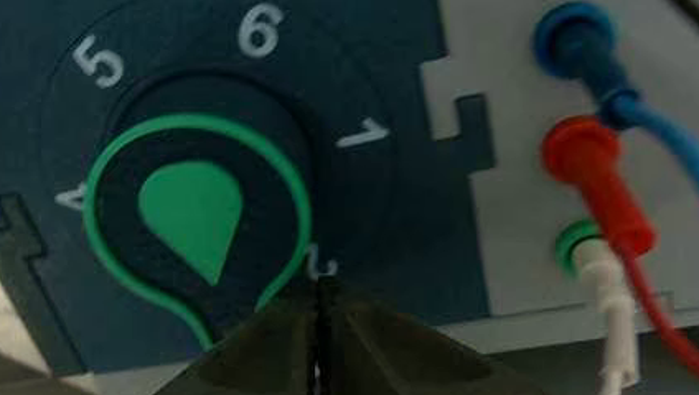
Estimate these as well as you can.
Which of the spot at pixel (673, 392) and the green teardrop knob at pixel (195, 218) is at the greater distance from the camera?
The spot at pixel (673, 392).
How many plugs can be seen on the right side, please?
There are three plugs on the right side.
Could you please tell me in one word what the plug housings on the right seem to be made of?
Plastic
How far away from the viewer does the spot at pixel (630, 140) sit?
13.9 cm.
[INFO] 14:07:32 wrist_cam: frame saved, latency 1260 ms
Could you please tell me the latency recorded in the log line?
1260 ms
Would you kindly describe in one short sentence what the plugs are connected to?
They are plugged into a light grey panel with a dark section beside it.
Given the spot at pixel (594, 191) and the spot at pixel (7, 394), return the one closer to the camera.
The spot at pixel (594, 191).
